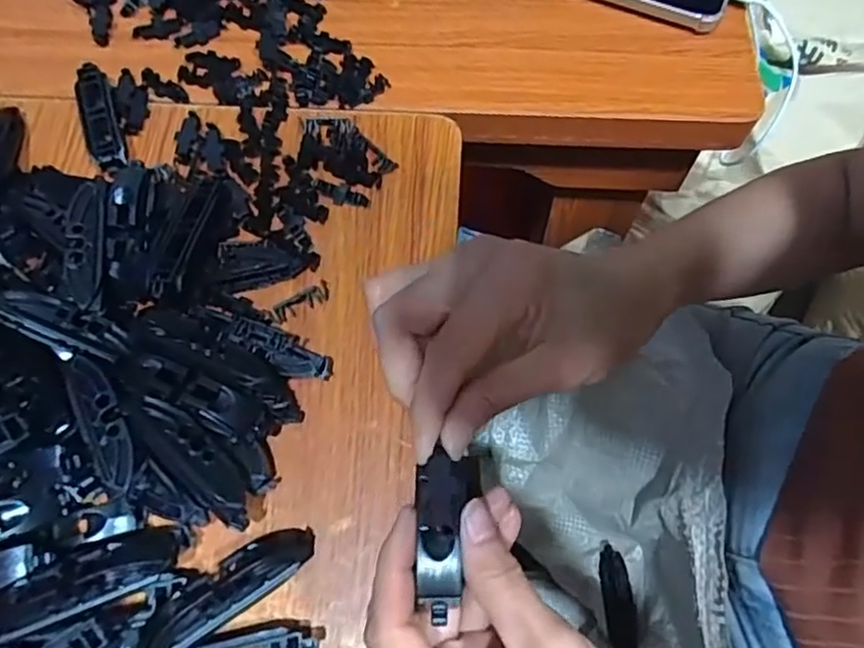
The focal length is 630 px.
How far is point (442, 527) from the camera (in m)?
0.214
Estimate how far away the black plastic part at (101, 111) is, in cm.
38.6
